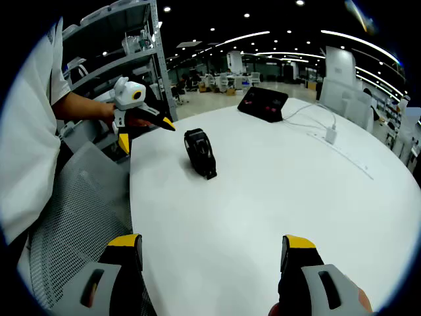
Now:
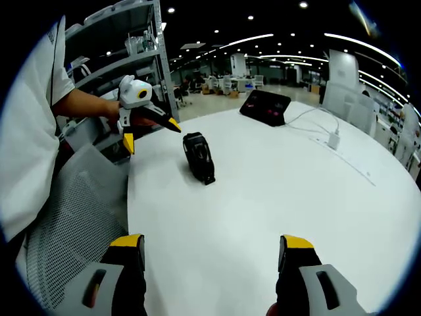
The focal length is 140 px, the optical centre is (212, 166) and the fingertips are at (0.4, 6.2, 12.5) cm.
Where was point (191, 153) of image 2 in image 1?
[192, 148]
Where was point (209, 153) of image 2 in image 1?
[210, 148]
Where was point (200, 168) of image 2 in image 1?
[202, 164]
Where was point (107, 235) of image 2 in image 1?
[110, 233]
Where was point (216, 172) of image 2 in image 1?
[217, 168]
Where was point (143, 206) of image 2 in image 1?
[142, 204]
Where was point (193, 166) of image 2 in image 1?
[195, 162]
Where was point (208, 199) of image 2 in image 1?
[209, 195]
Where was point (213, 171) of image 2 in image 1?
[214, 166]
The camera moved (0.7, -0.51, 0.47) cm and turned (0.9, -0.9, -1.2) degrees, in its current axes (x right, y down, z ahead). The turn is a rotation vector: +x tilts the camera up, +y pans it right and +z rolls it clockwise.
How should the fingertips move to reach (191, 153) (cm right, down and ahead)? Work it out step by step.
Same point in image 1: (192, 148)
Lens distortion: small
Corrected for the turn = (192, 148) rotated by (-0.9, 0.9, 1.2) degrees = (195, 150)
Parallax in x = 195 − 191 = 4 px, too small to triangulate
Depth ≈ 28.3 cm
Right of the camera ≈ -4.4 cm
Down from the camera ≈ -2.8 cm
From the fingertips = (right, down, depth) − fingertips = (-4.4, -2.8, 28.3) − (0.4, 6.2, 12.5) = (-4.8, -9.0, 15.8) cm
Between the fingers? no
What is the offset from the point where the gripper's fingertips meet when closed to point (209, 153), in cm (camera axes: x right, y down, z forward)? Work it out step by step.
Same point in image 1: (210, 148)
Lens distortion: small
Corrected for the turn = (210, 148) rotated by (-0.9, 0.9, 1.2) degrees = (213, 150)
Parallax in x = 213 − 209 = 4 px, too small to triangulate
Depth ≈ 28.4 cm
Right of the camera ≈ -0.6 cm
Down from the camera ≈ -2.8 cm
From the fingertips = (right, down, depth) − fingertips = (-0.6, -2.8, 28.4) − (0.4, 6.2, 12.5) = (-1.0, -9.0, 15.9) cm
Between the fingers? no
